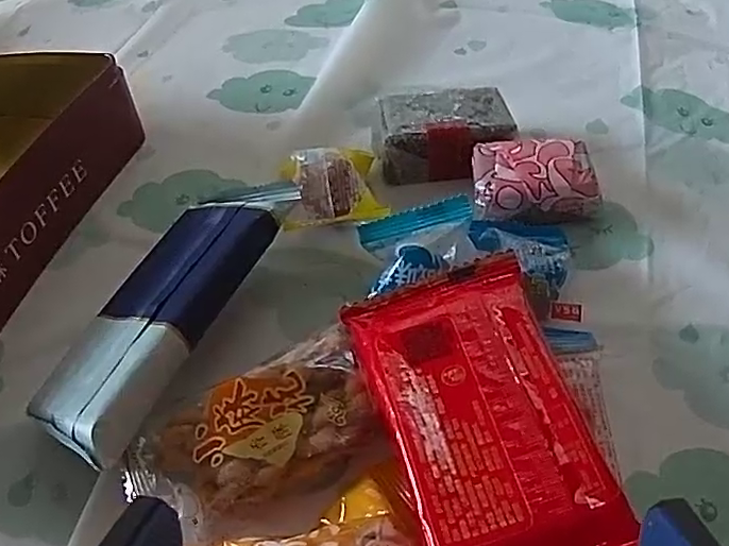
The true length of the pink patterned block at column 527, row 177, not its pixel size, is 0.050 m.
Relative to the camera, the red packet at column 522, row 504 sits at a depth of 0.160 m.
